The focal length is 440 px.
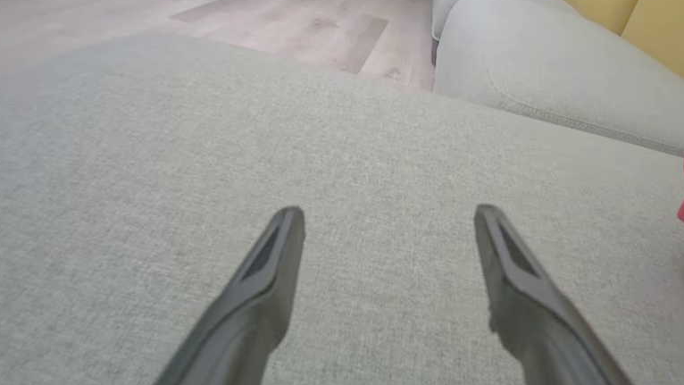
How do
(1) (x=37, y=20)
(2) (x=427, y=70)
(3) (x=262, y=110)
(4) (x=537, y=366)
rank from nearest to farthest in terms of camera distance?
(4) (x=537, y=366)
(3) (x=262, y=110)
(1) (x=37, y=20)
(2) (x=427, y=70)

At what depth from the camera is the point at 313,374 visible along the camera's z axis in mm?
174

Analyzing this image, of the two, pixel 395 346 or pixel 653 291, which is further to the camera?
pixel 653 291

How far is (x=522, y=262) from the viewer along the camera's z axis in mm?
86

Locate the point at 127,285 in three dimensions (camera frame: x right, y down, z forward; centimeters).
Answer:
(-9.0, 3.9, 19.4)

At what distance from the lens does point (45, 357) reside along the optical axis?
167 mm

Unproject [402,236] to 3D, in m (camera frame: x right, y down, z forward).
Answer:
(0.034, 0.024, 0.239)

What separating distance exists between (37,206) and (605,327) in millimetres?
287

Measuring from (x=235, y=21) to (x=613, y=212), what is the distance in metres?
1.735

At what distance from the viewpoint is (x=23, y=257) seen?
19.8 cm

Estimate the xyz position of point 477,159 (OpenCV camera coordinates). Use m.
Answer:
(0.103, -0.025, 0.323)

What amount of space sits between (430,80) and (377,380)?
1587 millimetres

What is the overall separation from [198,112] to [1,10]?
1.526 meters

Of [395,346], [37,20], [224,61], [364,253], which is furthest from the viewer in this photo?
[37,20]

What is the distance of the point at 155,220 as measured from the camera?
225 mm

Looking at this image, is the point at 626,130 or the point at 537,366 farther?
the point at 626,130

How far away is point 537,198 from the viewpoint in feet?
0.951

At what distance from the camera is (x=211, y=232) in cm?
22.3

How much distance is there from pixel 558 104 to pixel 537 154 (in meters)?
0.334

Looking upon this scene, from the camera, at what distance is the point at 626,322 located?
8.30 inches

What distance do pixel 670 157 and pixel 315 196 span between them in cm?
39.6

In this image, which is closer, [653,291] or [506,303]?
[506,303]

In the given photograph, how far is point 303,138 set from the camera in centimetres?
31.0
